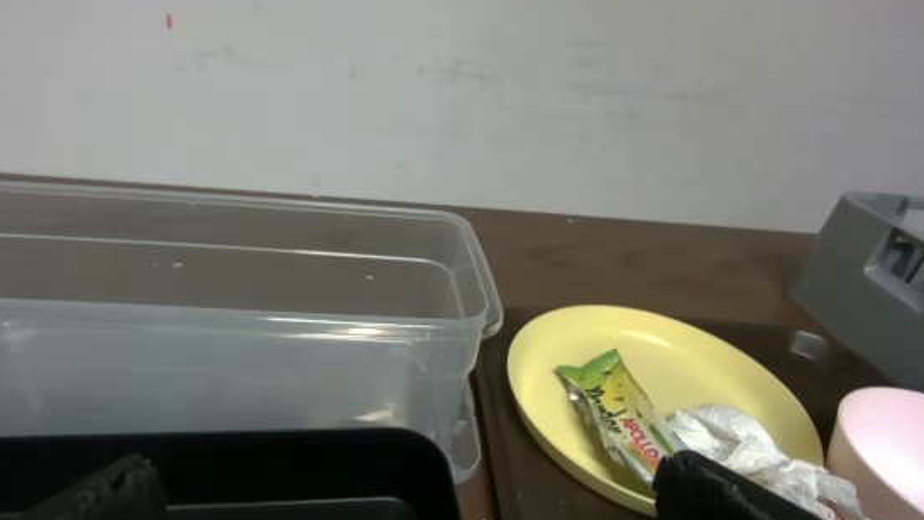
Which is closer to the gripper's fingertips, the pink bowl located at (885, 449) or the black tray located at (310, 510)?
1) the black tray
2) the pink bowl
1
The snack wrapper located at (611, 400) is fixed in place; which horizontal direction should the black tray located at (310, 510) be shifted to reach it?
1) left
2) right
2
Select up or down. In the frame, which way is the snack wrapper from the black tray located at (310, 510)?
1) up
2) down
1
